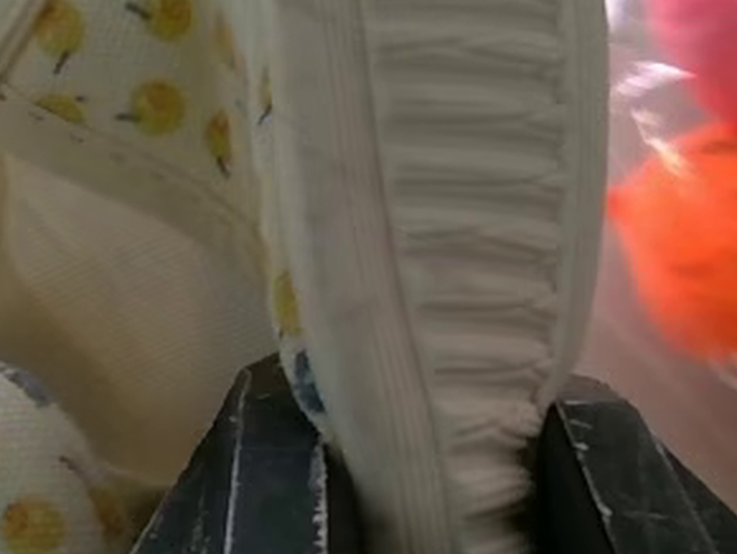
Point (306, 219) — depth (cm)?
7.5
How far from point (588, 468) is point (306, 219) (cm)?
2.7
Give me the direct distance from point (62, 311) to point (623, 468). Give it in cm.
8.1
